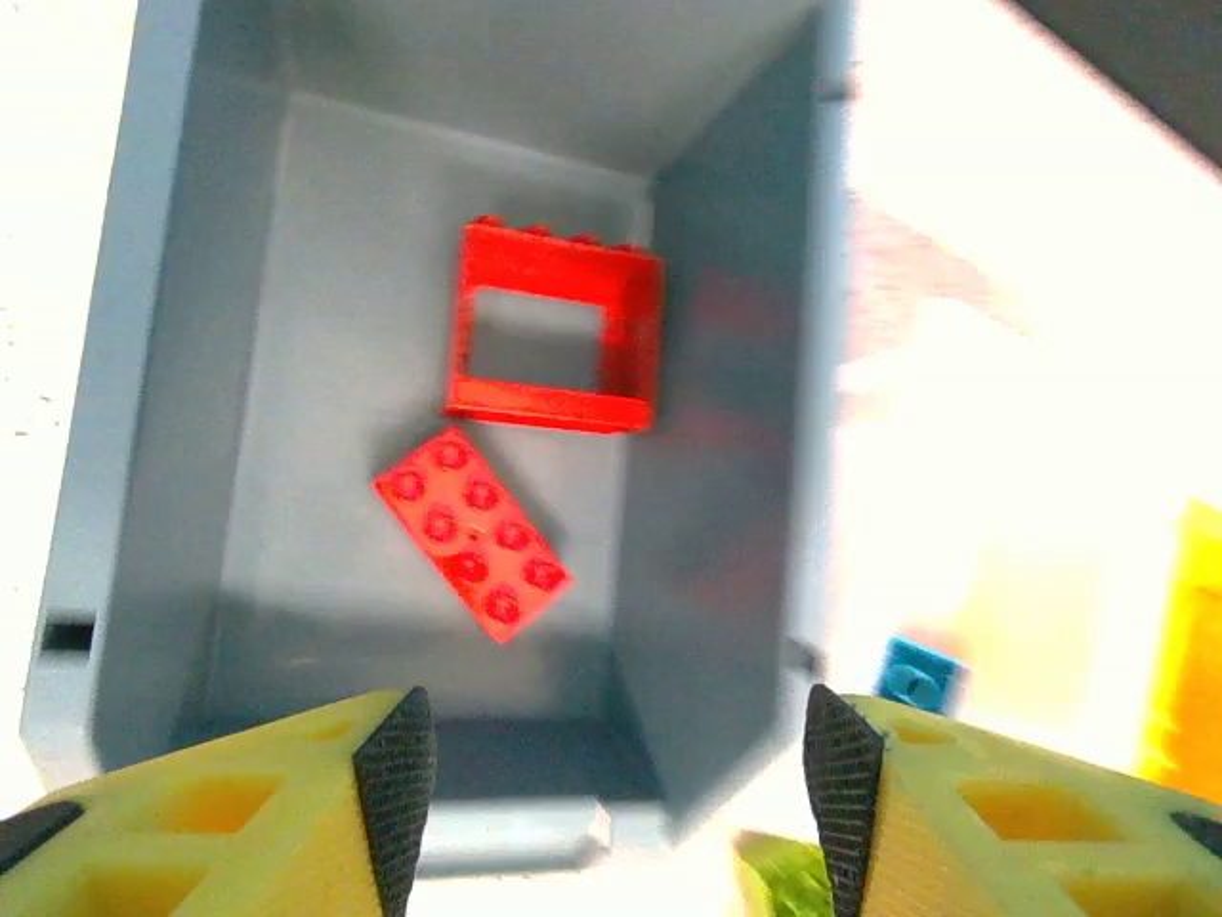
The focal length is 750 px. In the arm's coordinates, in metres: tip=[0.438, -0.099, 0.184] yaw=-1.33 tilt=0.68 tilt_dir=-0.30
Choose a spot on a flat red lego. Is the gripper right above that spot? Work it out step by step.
Flat red lego: pixel (472, 532)
Where the gripper would land: (432, 602)
Offset right in the picture: about 0.009 m
Offset up in the picture: about 0.025 m
Picture right, in the arm's axes = (cos(yaw), sin(yaw)) = (cos(-1.33), sin(-1.33)) = (0.238, -0.971)
Picture up, in the arm's axes = (-sin(yaw), cos(yaw)) = (0.971, 0.238)
Move = offset right * picture right + offset up * picture up = 0.009 * (0.238, -0.971) + 0.025 * (0.971, 0.238) = (0.026, -0.003) m
New position = tip + move = (0.438, -0.099) + (0.026, -0.003) = (0.464, -0.102) m
Distance to move = sqrt(0.026^2 + (-0.003)^2) = 0.026 m
Lined up (within 0.02 m)? 0.026 >= 0.02, so no
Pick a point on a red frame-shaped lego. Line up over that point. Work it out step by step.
Red frame-shaped lego: pixel (552, 325)
Where the gripper would land: (432, 602)
Offset right in the picture: about 0.039 m
Offset up in the picture: about 0.097 m
Picture right, in the arm's axes = (cos(yaw), sin(yaw)) = (cos(-1.33), sin(-1.33)) = (0.238, -0.971)
Picture up, in the arm's axes = (-sin(yaw), cos(yaw)) = (0.971, 0.238)
Move = offset right * picture right + offset up * picture up = 0.039 * (0.238, -0.971) + 0.097 * (0.971, 0.238) = (0.103, -0.015) m
New position = tip + move = (0.438, -0.099) + (0.103, -0.015) = (0.541, -0.114) m
Distance to move = sqrt(0.103^2 + (-0.015)^2) = 0.104 m
Lined up to begin with (within 0.02 m)? 0.104 >= 0.02, so no
